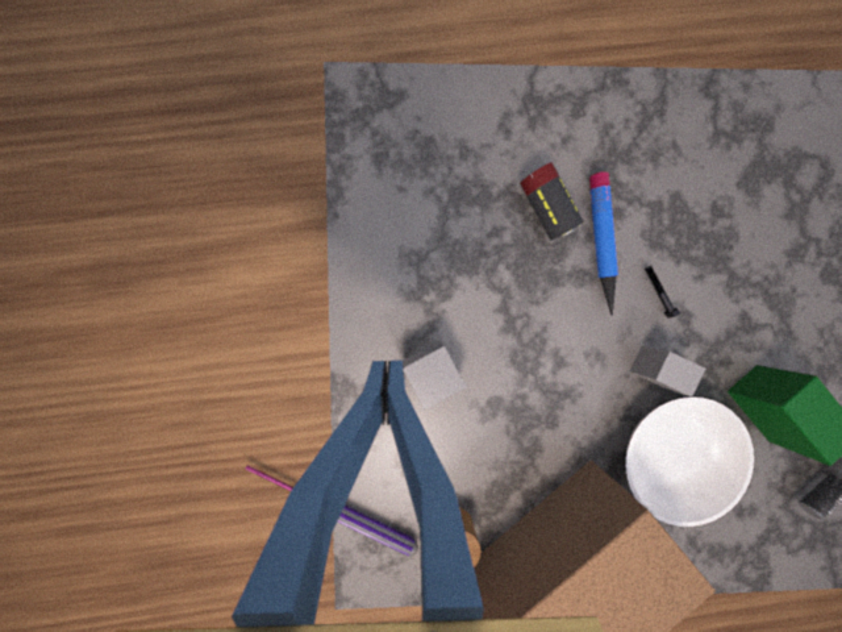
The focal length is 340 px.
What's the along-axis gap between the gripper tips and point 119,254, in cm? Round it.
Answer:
11 cm.
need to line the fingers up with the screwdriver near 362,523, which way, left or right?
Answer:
Left.
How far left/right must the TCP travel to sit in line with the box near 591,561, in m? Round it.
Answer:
Right by 0.12 m.
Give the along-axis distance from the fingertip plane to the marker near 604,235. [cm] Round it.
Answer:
11 cm.
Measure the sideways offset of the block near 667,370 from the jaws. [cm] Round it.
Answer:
Right by 20 cm.
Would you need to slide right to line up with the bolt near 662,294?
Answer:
Yes.
